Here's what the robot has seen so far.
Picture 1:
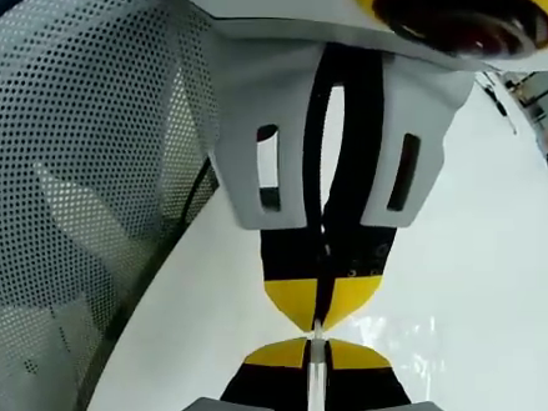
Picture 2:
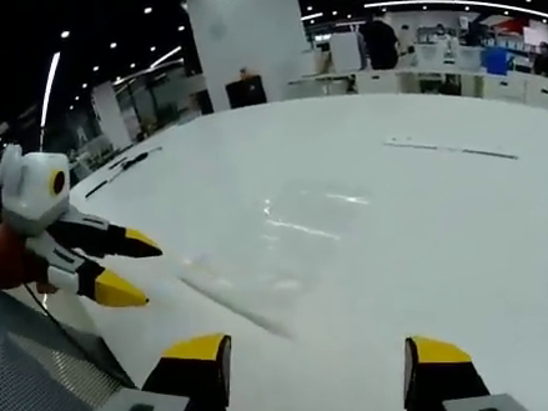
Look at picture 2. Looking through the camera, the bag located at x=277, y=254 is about 32 cm away.
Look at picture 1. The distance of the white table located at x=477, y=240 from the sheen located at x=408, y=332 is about 21 cm.
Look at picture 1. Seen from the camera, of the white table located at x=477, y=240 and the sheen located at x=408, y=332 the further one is the white table.
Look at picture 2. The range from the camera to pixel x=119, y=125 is 438 cm.
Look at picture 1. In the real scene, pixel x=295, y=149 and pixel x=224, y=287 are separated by 13 cm, point to point.
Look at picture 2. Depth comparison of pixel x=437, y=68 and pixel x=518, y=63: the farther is pixel x=518, y=63.
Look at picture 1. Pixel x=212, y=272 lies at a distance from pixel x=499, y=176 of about 60 cm.
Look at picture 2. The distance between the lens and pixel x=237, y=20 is 232 cm.
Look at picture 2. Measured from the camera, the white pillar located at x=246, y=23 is 233 cm away.
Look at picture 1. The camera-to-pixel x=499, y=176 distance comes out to 42 cm.
